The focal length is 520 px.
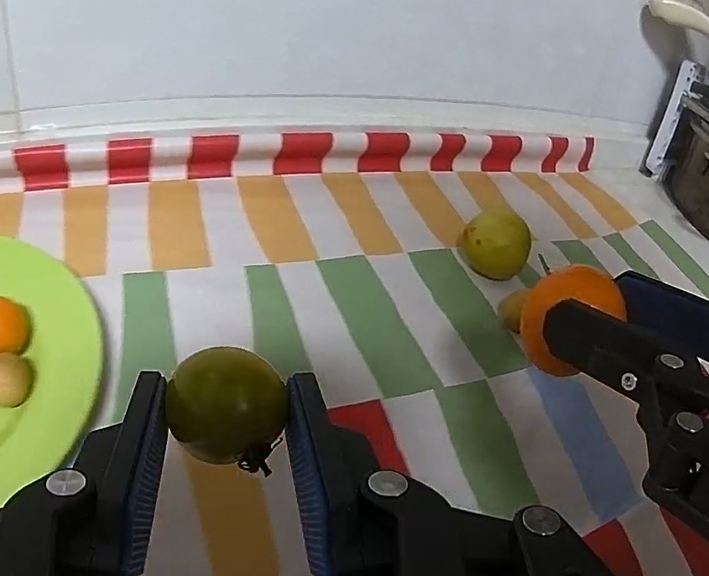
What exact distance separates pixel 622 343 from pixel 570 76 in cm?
46.1

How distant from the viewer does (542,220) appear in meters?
0.454

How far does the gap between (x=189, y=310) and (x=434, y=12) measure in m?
0.317

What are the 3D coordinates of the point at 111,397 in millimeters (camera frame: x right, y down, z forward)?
(-118, 57, 231)

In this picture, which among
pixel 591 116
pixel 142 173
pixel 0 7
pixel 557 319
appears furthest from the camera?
pixel 591 116

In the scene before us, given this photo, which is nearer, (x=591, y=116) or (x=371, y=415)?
(x=371, y=415)

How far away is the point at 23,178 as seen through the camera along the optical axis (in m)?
0.335

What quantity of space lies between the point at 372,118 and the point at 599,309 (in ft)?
1.098

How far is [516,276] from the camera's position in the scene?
379mm

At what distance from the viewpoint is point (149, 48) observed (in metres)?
0.329

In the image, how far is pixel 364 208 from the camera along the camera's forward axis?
40.5cm

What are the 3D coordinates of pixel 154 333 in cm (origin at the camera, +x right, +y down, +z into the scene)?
(-10.9, 2.6, 26.9)

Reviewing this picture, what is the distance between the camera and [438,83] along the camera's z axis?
0.444 meters

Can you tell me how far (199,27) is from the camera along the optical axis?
1.092ft

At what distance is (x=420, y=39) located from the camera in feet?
1.336

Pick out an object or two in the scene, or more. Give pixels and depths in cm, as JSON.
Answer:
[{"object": "green plate", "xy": [47, 289], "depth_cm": 25.3}, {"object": "counter", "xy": [366, 325], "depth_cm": 31.0}, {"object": "dark green fruit", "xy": [226, 404], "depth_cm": 10.5}]

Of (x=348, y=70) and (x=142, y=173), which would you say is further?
(x=348, y=70)

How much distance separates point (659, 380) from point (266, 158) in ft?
1.149
